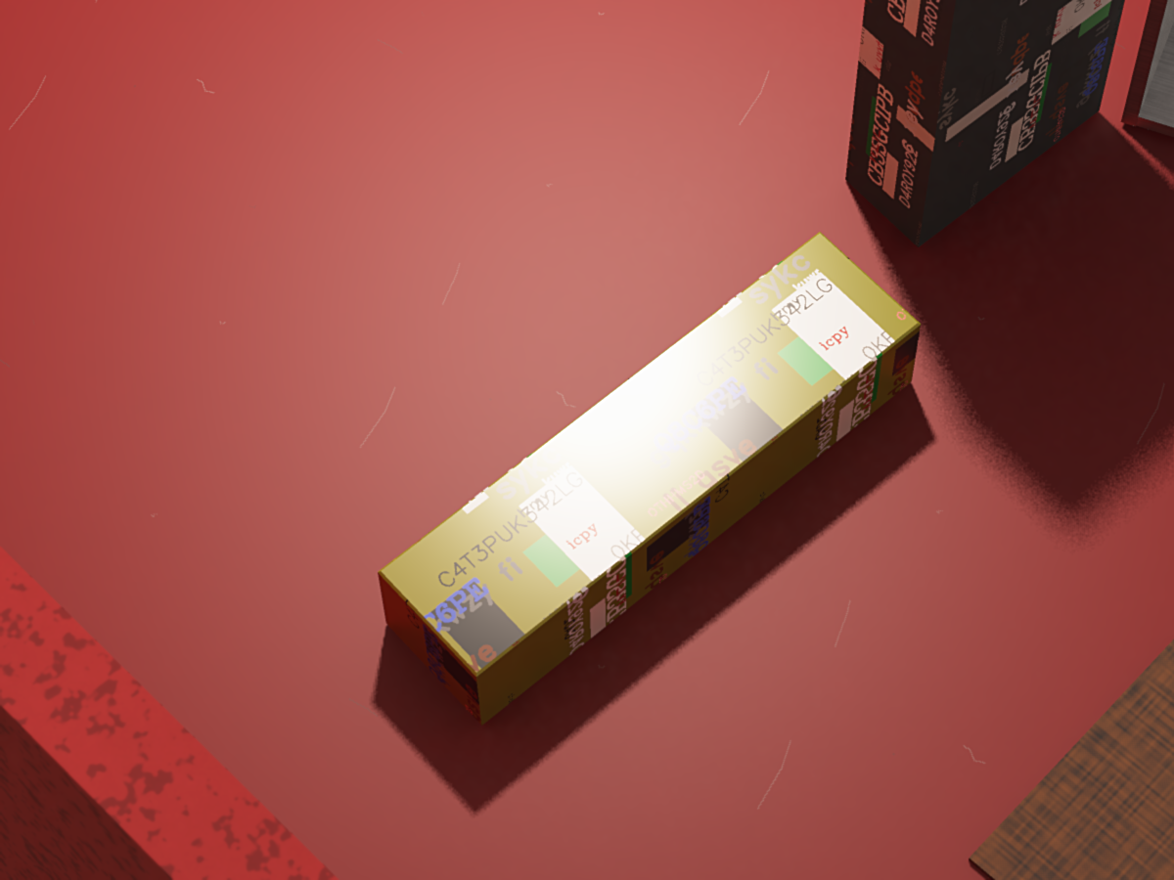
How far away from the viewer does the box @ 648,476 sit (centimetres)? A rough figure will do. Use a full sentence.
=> The camera sees the box @ 648,476 at a depth of 96 centimetres.
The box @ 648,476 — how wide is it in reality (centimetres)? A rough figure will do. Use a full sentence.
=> The width across the box @ 648,476 works out to 6 centimetres.
